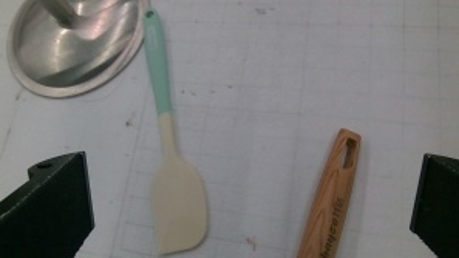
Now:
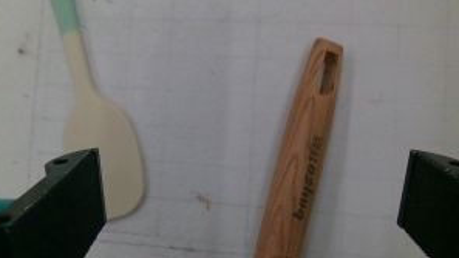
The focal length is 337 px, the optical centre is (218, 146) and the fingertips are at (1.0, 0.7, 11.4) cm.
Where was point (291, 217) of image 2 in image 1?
[318, 257]
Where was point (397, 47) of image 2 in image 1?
[403, 138]
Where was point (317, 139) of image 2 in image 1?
[340, 200]
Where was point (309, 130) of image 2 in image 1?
[334, 193]
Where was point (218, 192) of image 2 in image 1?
[262, 237]
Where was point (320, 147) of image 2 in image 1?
[342, 206]
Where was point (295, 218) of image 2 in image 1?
out of view
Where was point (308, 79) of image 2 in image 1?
[334, 156]
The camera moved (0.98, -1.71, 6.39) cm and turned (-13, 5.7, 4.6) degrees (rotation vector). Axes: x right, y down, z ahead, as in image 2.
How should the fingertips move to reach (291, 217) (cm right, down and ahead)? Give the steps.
Same point in image 1: (318, 257)
Lens distortion: small
Without the rotation = (318, 257) rotated by (13, -5.7, -4.6) degrees = (284, 169)
Parallax in y = 169 - 217 = -48 px
Pixels from centre = 169 - 146 = 23 px
Depth = (focal length * move down - pixels from centre * move ahead) / parallax = (337 * (-1.71) - 23 * 6.39) / (-48) = (-576.27 - 146.97) / (-48) = -723.24 / (-48) = 15.1 cm
Right of the camera = (x - centre x) * depth / focal length = (291 - 218) * 15.1 / 337 = 3.3 cm
Down from the camera = (y - centre y) * depth / focal length = (217 - 146) * 15.1 / 337 = 3.2 cm
Offset = (right, down, depth) - fingertips = (3.3, 3.2, 15.1) - (1.0, 0.7, 11.4) = (2.3, 2.5, 3.7) cm
Would closing now pinch that exact spot? no
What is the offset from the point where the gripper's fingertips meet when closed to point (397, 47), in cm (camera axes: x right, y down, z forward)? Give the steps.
Same point in image 1: (403, 138)
Lens distortion: small
Without the rotation = (403, 138) rotated by (13, -5.7, -4.6) degrees = (363, 48)
Parallax in x = 363 - 397 = -34 px
Pixels from centre = 363 - 218 = 145 px
Depth = (focal length * move right - pixels from centre * move ahead) / parallax = (337 * 0.98 - 145 * 6.39) / (-34) = (330.26 - 926.55) / (-34) = -596.29 / (-34) = 17.5 cm
Right of the camera ~ 9.4 cm
Down from the camera ~ -5.3 cm
Offset = (right, down, depth) - fingertips = (9.4, -5.3, 17.5) - (1.0, 0.7, 11.4) = (8.4, -6.0, 6.1) cm
Would closing now pinch that exact spot? no
